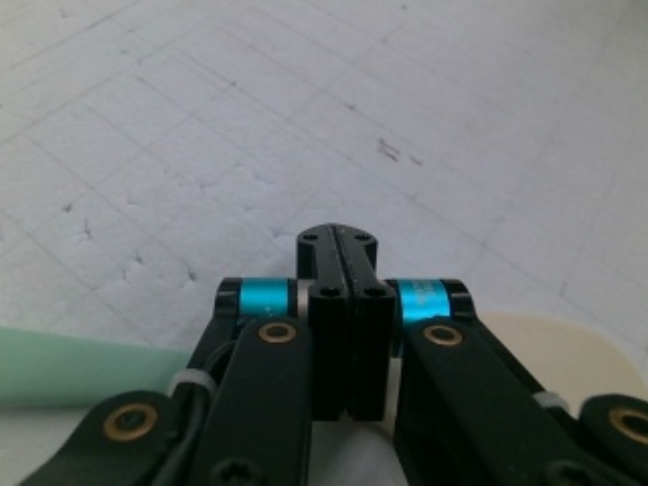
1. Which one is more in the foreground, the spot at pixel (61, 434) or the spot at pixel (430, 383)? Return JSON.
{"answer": "spot at pixel (430, 383)"}
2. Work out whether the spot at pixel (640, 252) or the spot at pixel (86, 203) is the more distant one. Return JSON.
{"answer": "spot at pixel (640, 252)"}
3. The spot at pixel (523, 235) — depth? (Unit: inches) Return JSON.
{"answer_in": 5.3}
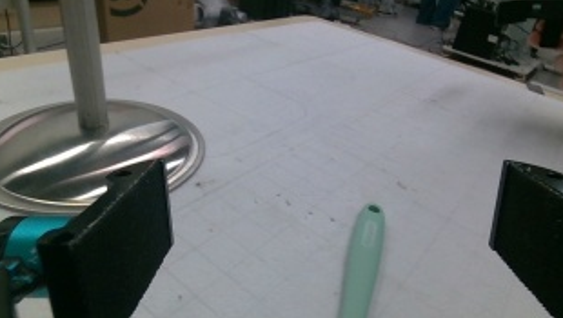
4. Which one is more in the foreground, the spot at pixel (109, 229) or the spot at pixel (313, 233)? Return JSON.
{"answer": "spot at pixel (109, 229)"}
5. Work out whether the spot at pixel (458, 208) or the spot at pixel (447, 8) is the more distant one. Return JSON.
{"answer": "spot at pixel (447, 8)"}
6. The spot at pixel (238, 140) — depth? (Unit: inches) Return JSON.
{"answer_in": 12.4}
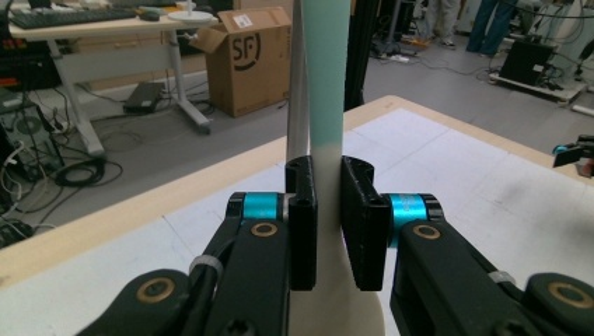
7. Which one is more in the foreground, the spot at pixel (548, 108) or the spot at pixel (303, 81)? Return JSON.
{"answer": "spot at pixel (303, 81)"}
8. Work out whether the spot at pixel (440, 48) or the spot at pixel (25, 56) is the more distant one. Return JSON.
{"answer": "spot at pixel (440, 48)"}
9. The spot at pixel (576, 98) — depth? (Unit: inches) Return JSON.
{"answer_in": 107.3}
